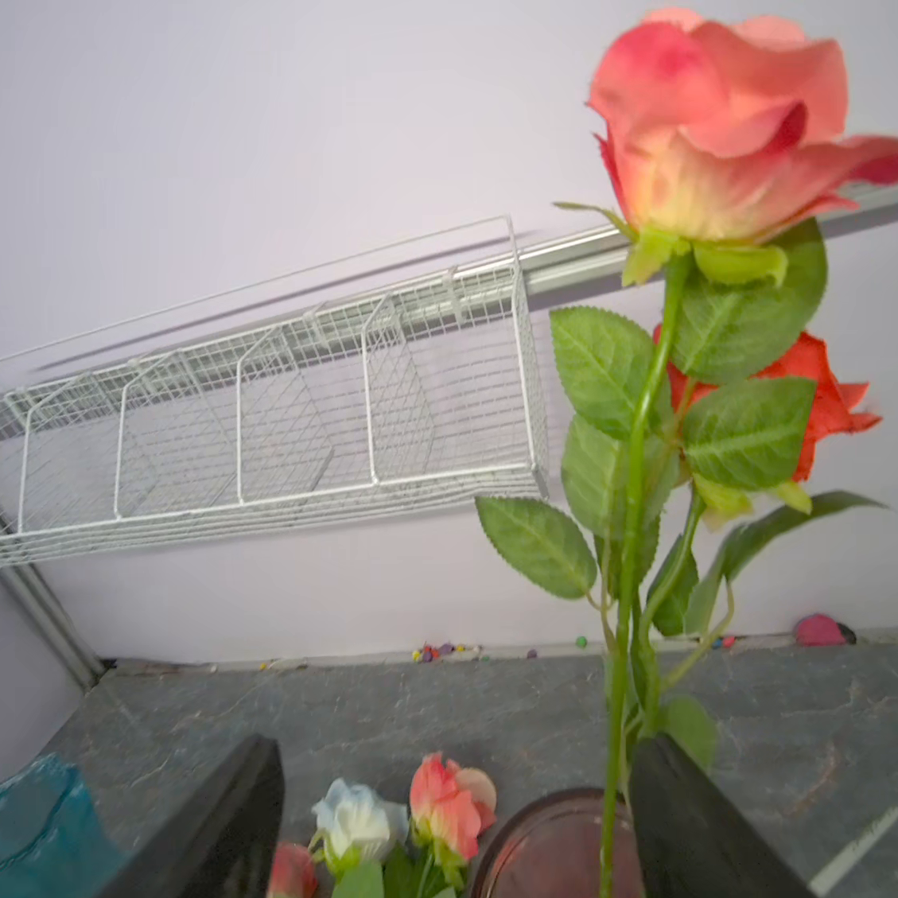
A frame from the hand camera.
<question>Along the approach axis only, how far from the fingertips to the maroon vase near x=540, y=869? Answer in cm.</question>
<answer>Estimated 7.4 cm.</answer>
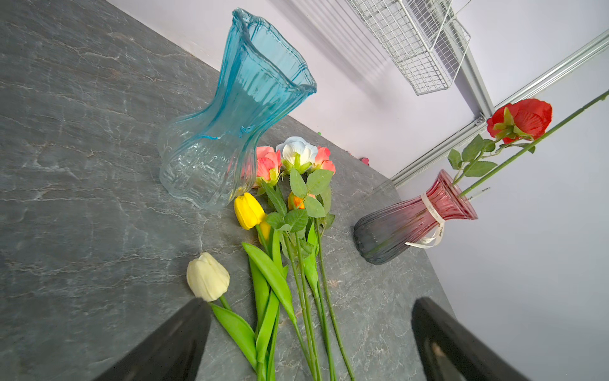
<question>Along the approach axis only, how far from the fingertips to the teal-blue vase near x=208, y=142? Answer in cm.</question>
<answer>Estimated 14.9 cm.</answer>
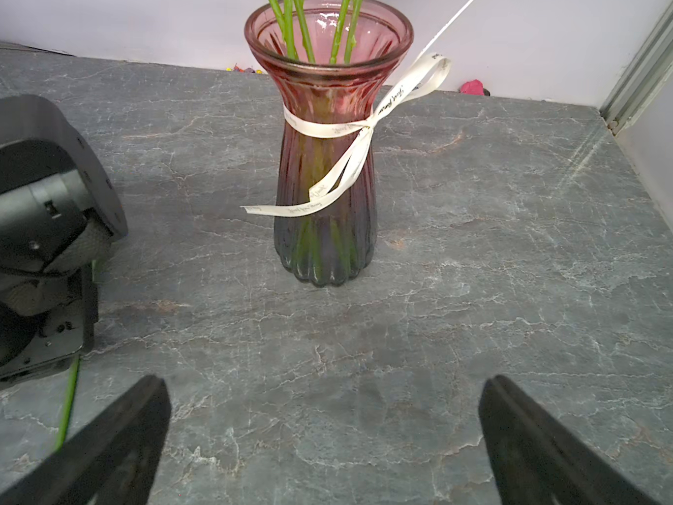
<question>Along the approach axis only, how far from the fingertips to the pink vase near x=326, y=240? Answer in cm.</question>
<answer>Estimated 18.0 cm.</answer>
